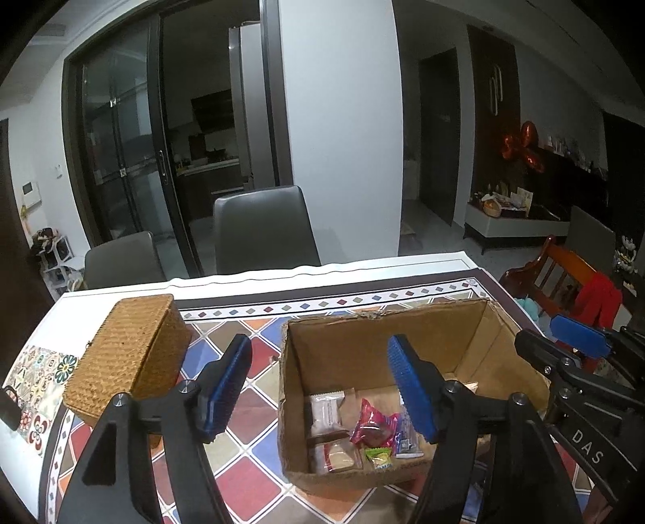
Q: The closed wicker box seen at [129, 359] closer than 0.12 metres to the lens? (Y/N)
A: N
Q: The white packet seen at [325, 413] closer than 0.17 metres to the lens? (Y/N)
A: N
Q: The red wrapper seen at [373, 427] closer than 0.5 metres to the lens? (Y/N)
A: Y
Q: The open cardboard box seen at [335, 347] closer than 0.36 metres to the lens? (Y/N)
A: Y
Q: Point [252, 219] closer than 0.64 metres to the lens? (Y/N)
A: N
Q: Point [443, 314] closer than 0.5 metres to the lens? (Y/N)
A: Y
